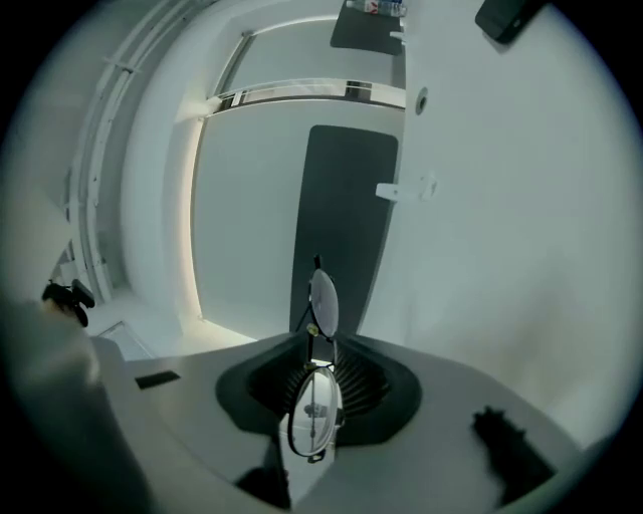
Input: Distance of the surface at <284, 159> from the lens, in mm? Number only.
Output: 564
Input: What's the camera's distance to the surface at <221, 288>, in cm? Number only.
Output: 77
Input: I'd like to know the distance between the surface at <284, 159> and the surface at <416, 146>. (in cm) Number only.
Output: 51
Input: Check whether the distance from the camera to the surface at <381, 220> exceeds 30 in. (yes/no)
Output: no
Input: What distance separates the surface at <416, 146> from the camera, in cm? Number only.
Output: 25
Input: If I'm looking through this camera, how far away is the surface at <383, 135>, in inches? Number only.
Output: 13
